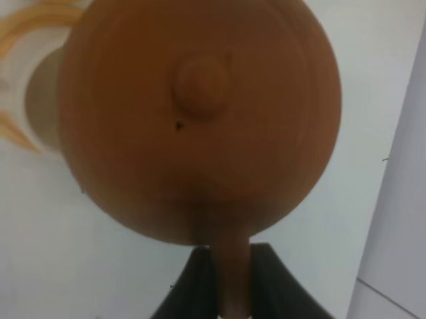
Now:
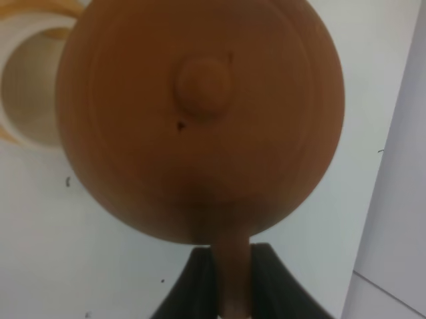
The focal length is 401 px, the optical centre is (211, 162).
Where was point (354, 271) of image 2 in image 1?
[358, 279]
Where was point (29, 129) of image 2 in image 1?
[48, 140]
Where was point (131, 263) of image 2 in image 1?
[141, 270]
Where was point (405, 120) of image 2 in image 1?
[409, 129]
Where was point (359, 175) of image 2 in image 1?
[363, 183]
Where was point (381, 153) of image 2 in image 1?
[385, 161]
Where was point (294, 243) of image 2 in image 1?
[299, 251]
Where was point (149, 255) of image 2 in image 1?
[158, 261]
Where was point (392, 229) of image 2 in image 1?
[396, 237]
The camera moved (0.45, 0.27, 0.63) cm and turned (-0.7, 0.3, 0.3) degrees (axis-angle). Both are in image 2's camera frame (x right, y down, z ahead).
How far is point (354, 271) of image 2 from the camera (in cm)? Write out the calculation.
In image 1: (358, 279)
Lens distortion: small
Corrected for the turn = (358, 279) rotated by (0.7, -0.3, -0.3) degrees = (356, 273)
Parallax in x = 356 − 354 = 2 px, too small to triangulate
Estimated depth ≈ 54.6 cm
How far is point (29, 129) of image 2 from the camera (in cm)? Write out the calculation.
In image 1: (48, 140)
Lens distortion: small
Corrected for the turn = (48, 140) rotated by (0.7, -0.3, -0.3) degrees = (45, 136)
Parallax in x = 45 − 29 = 16 px
Pixels from centre = 45 − 211 = -166 px
Depth = (focal length × move right − pixels from centre × move ahead) ÷ parallax = (401 × 0.45 − (-166) × 0.63) ÷ 16 = (180.45 − (-104.58)) ÷ 16 = 285.03 ÷ 16 = 17.8 cm
